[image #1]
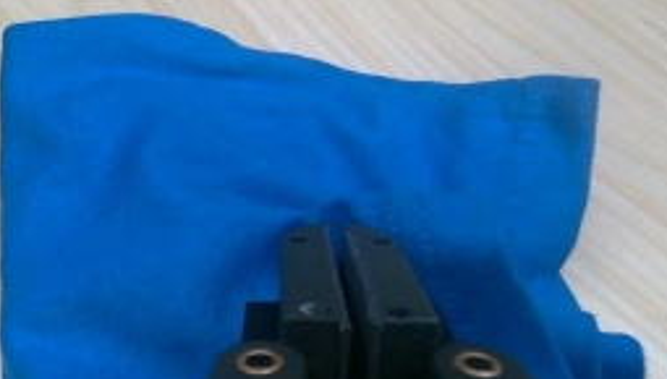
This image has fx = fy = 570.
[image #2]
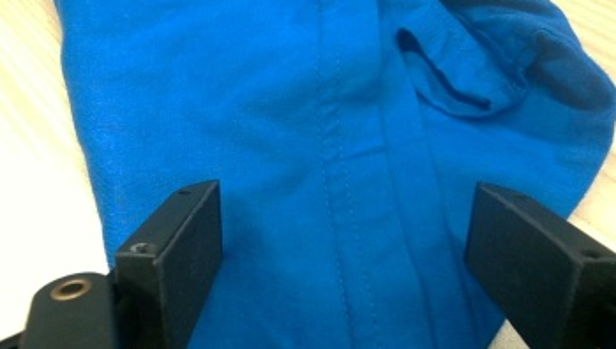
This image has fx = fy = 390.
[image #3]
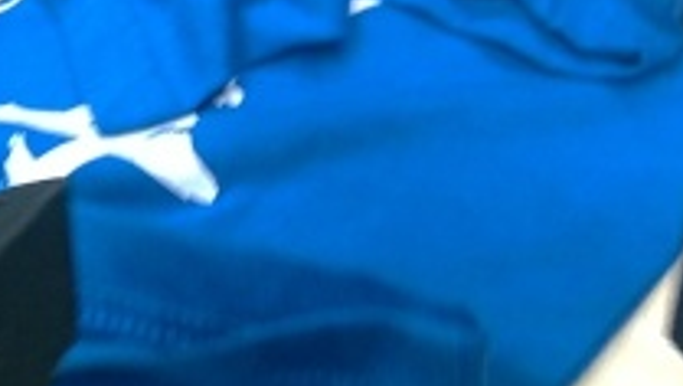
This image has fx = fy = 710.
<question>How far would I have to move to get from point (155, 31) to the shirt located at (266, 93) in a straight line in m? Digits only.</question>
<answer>0.035</answer>
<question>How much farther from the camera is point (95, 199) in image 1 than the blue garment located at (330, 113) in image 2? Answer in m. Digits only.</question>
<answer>0.023</answer>
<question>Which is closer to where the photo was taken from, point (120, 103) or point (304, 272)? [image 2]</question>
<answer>point (304, 272)</answer>
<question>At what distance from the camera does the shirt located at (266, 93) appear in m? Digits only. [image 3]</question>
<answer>0.166</answer>
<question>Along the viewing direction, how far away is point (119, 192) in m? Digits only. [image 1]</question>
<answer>0.127</answer>
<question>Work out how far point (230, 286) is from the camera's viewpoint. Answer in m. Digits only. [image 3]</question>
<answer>0.143</answer>
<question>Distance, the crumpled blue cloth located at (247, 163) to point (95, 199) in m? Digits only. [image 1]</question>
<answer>0.036</answer>
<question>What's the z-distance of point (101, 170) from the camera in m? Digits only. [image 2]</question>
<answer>0.097</answer>
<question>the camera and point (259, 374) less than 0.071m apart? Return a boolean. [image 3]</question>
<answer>false</answer>
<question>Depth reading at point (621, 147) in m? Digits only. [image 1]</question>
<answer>0.196</answer>
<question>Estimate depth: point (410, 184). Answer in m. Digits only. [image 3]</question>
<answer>0.152</answer>
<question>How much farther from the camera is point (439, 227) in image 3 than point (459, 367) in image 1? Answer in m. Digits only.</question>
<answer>0.078</answer>
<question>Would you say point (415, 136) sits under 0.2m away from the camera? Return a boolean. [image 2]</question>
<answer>true</answer>
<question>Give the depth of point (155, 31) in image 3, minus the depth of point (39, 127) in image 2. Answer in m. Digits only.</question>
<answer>0.047</answer>
